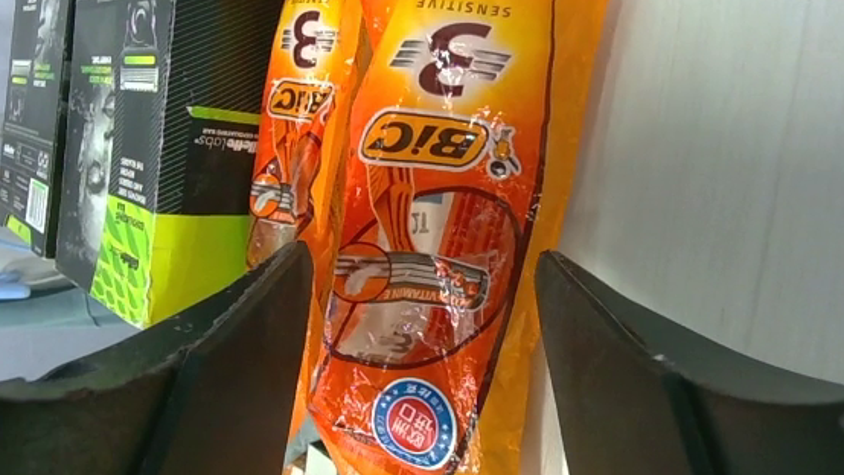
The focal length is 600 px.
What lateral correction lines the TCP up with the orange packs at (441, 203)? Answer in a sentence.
The left-right offset of the orange packs at (441, 203) with respect to the end effector is 6 millimeters right.
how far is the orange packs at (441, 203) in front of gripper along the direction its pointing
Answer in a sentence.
Moving straight along its axis, the tool tip reaches the level of the orange packs at (441, 203) after 13 millimeters.
